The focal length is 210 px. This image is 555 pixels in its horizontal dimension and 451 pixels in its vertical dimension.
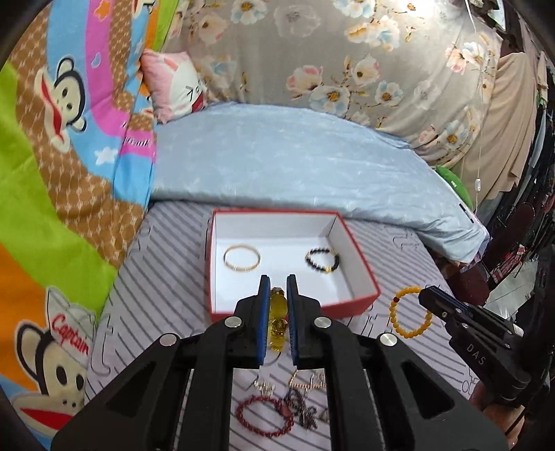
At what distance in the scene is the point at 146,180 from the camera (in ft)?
1.299

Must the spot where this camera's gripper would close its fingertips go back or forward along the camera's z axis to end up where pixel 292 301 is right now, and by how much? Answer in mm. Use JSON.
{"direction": "back", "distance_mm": 36}

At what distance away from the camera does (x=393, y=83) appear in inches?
33.08

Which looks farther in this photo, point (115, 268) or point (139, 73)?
point (139, 73)

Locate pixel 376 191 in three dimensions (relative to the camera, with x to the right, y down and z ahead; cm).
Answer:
(28.1, -9.7, 55.8)

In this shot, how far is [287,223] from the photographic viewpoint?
1.259 feet

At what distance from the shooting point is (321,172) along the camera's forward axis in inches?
22.44

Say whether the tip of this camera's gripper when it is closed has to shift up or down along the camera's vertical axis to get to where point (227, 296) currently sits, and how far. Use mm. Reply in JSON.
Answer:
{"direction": "down", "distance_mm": 69}

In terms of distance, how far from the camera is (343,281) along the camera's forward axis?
0.349 meters

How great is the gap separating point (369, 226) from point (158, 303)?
1.510ft

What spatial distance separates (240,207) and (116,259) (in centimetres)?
28.4

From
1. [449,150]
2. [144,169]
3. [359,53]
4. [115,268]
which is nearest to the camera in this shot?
[115,268]

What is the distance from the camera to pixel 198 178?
17.57 inches

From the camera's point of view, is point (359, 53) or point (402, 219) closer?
point (402, 219)

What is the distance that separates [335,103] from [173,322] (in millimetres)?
1188

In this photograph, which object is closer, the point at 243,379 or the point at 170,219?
the point at 243,379

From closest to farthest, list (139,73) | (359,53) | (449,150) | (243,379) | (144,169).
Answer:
(243,379), (144,169), (139,73), (359,53), (449,150)

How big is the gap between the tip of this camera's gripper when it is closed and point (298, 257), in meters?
0.249

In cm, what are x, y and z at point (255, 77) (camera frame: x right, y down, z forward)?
(-11.4, -74.5, 88.9)

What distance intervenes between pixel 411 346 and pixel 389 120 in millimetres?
1192

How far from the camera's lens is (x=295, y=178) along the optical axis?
0.516 meters

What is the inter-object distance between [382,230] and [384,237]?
24 mm

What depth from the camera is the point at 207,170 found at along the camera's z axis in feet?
1.551

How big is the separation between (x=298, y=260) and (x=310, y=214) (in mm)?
84

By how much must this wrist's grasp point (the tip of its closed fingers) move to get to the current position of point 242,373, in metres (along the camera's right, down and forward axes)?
(-0.043, 0.149, 0.085)

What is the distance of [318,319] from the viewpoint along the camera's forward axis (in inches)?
3.16

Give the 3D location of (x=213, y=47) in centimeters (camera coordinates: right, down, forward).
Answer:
(-31.4, -87.1, 73.5)
